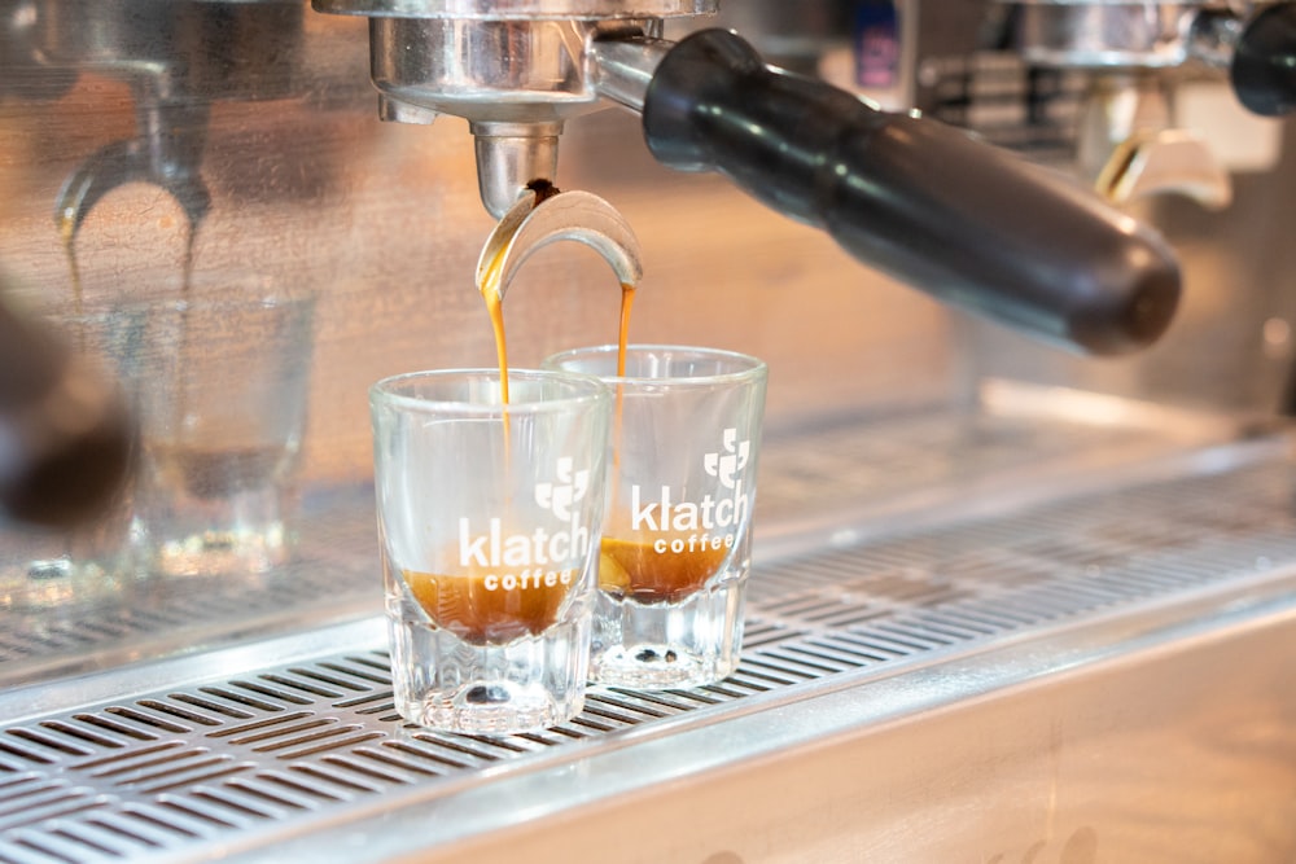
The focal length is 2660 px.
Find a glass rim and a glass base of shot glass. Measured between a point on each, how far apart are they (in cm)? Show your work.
Glass rim: at (491, 408), depth ≈ 56.4 cm
Glass base of shot glass: at (486, 676), depth ≈ 58.9 cm
Gap in the image plane ≈ 5.9 cm
Depth gap = 58.9 - 56.4 = 2.5 cm
Total distance = √(gap in the image plane² + depth gap²) = √(5.9² + 2.5²) = 6.4 cm
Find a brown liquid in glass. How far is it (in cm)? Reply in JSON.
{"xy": [485, 606], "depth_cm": 57.3}
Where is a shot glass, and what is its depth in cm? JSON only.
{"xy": [489, 543], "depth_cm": 56.9}
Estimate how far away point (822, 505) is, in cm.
77.9
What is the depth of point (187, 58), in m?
0.629
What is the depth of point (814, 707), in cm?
60.7
